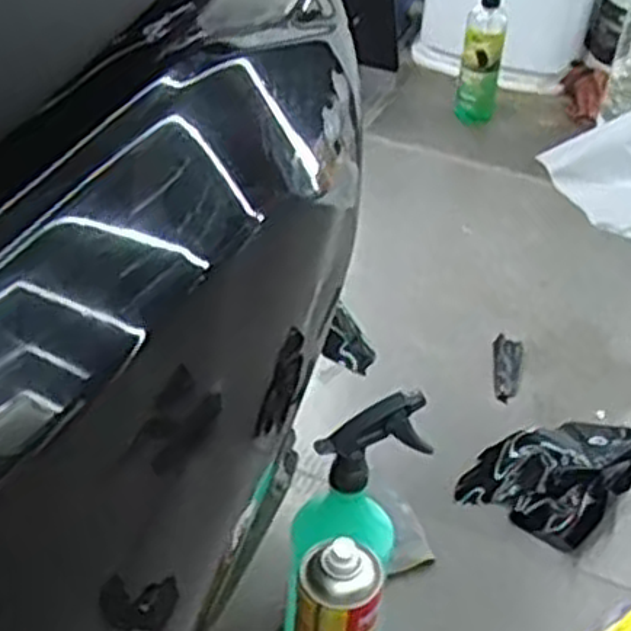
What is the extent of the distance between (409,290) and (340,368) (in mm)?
175

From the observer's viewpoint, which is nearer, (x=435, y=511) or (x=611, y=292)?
(x=435, y=511)

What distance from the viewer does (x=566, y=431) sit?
115.2 cm

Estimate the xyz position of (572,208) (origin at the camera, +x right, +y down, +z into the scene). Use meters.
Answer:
(0.450, -0.187, 1.633)

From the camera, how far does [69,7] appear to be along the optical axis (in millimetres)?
282

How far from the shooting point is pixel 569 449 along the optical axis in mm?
1125

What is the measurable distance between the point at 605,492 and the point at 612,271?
515mm

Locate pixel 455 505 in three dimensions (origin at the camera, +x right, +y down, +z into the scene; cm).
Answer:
(16.2, 21.9, 108.7)

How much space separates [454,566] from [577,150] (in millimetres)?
944

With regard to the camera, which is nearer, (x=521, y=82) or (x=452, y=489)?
(x=452, y=489)

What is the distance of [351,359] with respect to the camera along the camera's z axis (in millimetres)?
1324

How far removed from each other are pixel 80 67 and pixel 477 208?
1.31 metres

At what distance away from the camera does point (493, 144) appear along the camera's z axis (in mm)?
1859

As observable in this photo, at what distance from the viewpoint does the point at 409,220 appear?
1.47 m

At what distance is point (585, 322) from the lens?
4.495ft

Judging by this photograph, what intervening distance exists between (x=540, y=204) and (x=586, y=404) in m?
0.49

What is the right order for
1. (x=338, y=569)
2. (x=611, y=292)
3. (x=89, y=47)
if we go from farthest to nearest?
(x=611, y=292), (x=338, y=569), (x=89, y=47)

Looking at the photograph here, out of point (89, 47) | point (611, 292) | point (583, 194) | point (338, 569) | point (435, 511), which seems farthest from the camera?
point (583, 194)

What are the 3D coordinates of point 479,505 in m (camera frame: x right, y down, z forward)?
(0.190, 0.220, 1.090)

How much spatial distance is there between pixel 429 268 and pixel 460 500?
427 millimetres

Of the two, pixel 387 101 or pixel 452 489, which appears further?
pixel 387 101

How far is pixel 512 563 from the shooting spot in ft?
3.45

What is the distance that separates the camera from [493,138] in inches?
73.32
